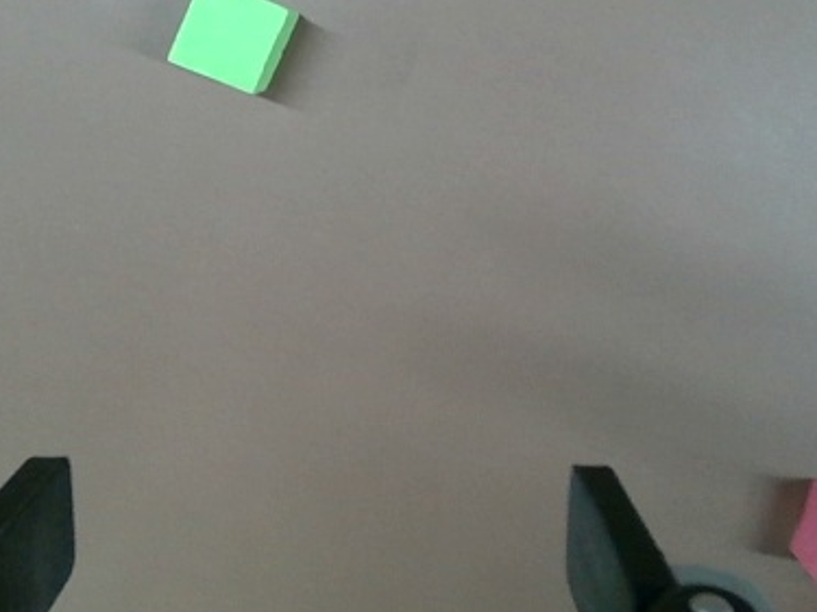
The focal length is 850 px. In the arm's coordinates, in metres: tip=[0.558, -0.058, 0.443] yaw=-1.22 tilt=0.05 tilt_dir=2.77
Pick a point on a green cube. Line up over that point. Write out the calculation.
Green cube: at (234, 33)
Spot straight below the gripper: (380, 200)
Error right in the picture ≈ -0.089 m
Error up in the picture ≈ 0.116 m
Picture right, in the arm's axes = (cos(yaw), sin(yaw)) = (cos(-1.22), sin(-1.22)) = (0.344, -0.939)
Picture up, in the arm's axes = (-sin(yaw), cos(yaw)) = (0.939, 0.344)
Move = error right × picture right + error up × picture up = -0.089 × (0.344, -0.939) + 0.116 × (0.939, 0.344) = (0.078, 0.123) m
New position = tip + move = (0.558, -0.058) + (0.078, 0.123) = (0.636, 0.065) m
Distance to move = √(0.078² + 0.123²) = 0.146 m
Already lined up (within 0.02 m)? 0.146 ≥ 0.02, so no
